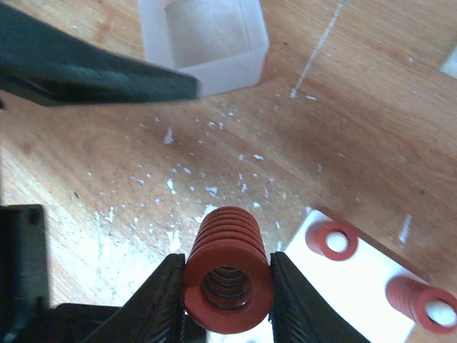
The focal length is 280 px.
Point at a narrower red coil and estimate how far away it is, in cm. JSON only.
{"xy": [408, 296], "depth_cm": 20.2}
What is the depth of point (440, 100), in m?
0.278
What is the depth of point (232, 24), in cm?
32.2
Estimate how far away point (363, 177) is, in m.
0.274
